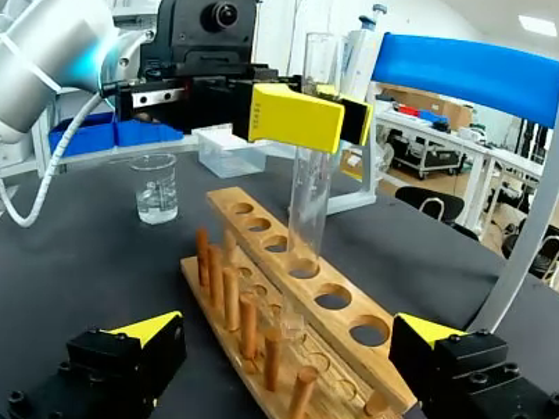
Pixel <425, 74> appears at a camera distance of 26 cm.
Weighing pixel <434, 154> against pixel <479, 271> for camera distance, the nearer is pixel <479, 271>.
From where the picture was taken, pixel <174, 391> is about 17 cm away.
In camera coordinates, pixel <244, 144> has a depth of 53 cm.
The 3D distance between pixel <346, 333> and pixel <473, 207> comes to 191 cm.
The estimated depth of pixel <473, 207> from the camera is 160 cm.
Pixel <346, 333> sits 13 cm from the camera.
